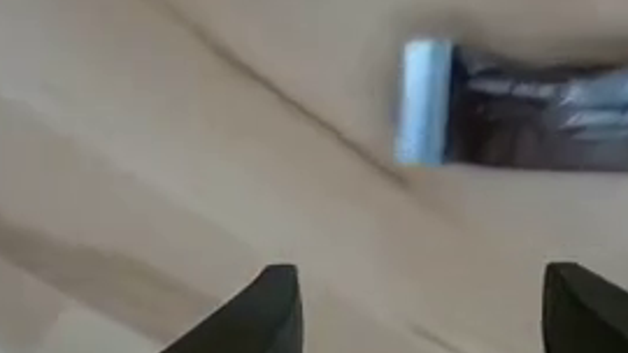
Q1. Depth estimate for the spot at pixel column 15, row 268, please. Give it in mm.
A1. Approximately 209 mm

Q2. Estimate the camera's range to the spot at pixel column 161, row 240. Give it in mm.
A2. Approximately 203 mm

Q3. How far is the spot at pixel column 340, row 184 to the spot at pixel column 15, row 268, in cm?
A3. Approximately 9.1 cm

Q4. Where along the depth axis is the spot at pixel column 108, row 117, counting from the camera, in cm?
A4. Approximately 18.5 cm

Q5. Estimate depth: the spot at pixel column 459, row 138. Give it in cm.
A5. Approximately 17.0 cm

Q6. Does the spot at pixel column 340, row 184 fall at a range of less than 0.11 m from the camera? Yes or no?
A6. No

